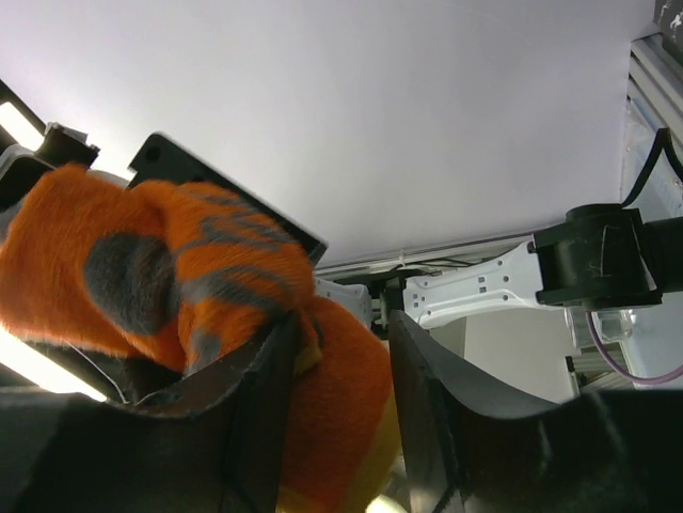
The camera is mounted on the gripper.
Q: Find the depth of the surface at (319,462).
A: approx. 12.3 cm
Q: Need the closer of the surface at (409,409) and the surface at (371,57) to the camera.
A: the surface at (409,409)
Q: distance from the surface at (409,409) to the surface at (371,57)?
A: approx. 55.8 cm
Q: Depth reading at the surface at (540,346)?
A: approx. 227.8 cm
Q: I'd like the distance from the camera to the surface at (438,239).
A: approx. 80.5 cm
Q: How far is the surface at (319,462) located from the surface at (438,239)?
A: approx. 71.4 cm
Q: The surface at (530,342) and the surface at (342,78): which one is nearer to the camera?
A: the surface at (342,78)
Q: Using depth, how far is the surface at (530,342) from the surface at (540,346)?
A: approx. 5.3 cm
